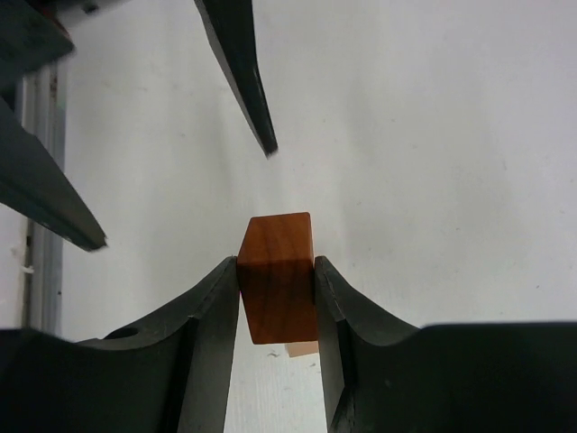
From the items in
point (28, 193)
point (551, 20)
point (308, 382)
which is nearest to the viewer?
point (28, 193)

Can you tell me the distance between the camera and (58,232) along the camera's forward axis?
138mm

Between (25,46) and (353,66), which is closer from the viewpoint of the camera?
(25,46)

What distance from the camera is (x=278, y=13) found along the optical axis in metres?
0.378

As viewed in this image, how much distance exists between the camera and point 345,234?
32.5cm

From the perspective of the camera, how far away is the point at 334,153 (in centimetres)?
34.3

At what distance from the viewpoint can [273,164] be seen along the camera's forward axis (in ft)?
1.116

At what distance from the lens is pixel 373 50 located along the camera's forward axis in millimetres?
368

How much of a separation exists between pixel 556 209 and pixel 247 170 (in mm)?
293

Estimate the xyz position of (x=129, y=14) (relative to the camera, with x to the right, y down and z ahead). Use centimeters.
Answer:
(-17.3, -22.0, 38.0)

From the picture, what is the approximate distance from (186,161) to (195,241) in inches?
3.08

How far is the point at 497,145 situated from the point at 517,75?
84 millimetres

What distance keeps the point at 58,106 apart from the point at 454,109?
15.71 inches

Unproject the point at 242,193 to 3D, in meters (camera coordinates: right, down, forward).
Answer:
(-0.044, -0.024, 0.334)

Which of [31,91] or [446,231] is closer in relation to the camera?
[446,231]

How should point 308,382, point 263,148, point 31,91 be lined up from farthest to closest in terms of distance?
point 31,91
point 308,382
point 263,148

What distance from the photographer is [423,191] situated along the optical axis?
1.096 feet

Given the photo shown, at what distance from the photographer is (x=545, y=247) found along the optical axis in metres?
0.322

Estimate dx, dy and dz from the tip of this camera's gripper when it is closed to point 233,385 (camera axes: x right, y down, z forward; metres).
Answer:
(-0.043, 0.120, 0.147)

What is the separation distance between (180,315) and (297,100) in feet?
1.005

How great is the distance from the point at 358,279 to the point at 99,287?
0.230m

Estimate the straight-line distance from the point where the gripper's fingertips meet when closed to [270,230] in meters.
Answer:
0.017

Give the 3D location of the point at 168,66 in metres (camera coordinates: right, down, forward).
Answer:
(-0.126, -0.157, 0.365)

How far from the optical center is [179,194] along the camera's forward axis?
0.334 metres

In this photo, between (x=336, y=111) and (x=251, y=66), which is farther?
(x=336, y=111)

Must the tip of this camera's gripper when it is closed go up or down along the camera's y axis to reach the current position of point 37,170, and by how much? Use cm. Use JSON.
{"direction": "up", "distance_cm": 3.8}

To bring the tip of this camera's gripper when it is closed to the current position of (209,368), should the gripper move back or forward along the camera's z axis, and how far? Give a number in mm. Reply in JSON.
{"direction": "back", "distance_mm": 58}
